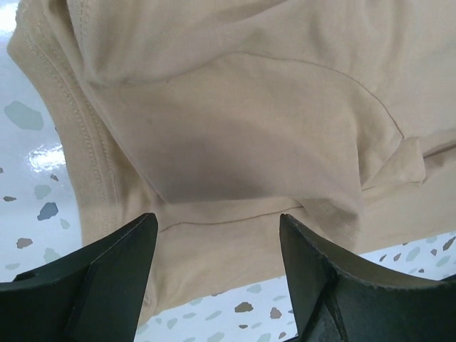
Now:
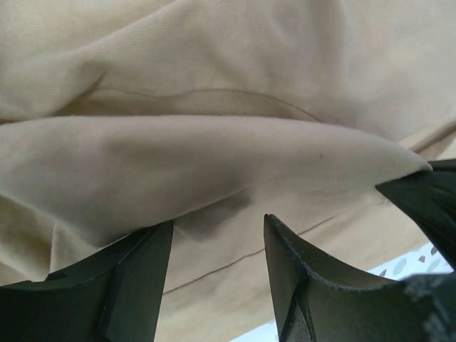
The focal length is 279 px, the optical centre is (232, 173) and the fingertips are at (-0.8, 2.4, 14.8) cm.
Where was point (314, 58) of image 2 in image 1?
[388, 49]
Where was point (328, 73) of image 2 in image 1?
[394, 63]
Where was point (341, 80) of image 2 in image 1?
[403, 69]
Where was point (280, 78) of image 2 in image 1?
[360, 61]
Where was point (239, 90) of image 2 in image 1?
[327, 66]
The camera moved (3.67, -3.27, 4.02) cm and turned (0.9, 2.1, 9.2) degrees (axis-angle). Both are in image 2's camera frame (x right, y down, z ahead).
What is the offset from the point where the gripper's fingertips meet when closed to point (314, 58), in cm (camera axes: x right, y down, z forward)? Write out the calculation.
In image 1: (388, 49)
Lens distortion: small
Corrected for the turn = (388, 49) rotated by (-0.9, -2.1, -9.2) degrees = (353, 34)
Parallax in x = 353 − 314 = 39 px
Pixels from centre = 353 − 232 = 121 px
Depth = (focal length × move right − pixels from centre × move ahead) ÷ parallax = (279 × 3.67 − 121 × 4.02) ÷ 39 = (1023.93 − 486.42) ÷ 39 = 537.51 ÷ 39 = 13.8 cm
Right of the camera = (x − centre x) × depth ÷ focal length = (314 − 232) × 13.8 ÷ 279 = 4.1 cm
Down from the camera = (y − centre y) × depth ÷ focal length = (58 − 173) × 13.8 ÷ 279 = -5.7 cm
From the fingertips = (right, down, depth) − fingertips = (4.1, -5.7, 13.8) − (-0.8, 2.4, 14.8) = (4.9, -8.1, -1.0) cm
Between the fingers? no
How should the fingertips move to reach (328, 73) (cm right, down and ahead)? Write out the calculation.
In image 1: (394, 63)
Lens distortion: small
Corrected for the turn = (394, 63) rotated by (-0.9, -2.1, -9.2) degrees = (361, 47)
Parallax in x = 361 − 328 = 33 px
Pixels from centre = 361 − 232 = 129 px
Depth = (focal length × move right − pixels from centre × move ahead) ÷ parallax = (279 × 3.67 − 129 × 4.02) ÷ 33 = (1023.93 − 518.58) ÷ 33 = 505.35 ÷ 33 = 15.3 cm
Right of the camera = (x − centre x) × depth ÷ focal length = (328 − 232) × 15.3 ÷ 279 = 5.3 cm
Down from the camera = (y − centre y) × depth ÷ focal length = (73 − 173) × 15.3 ÷ 279 = -5.5 cm
From the fingertips = (right, down, depth) − fingertips = (5.3, -5.5, 15.3) − (-0.8, 2.4, 14.8) = (6.1, -7.9, 0.5) cm
Between the fingers? no
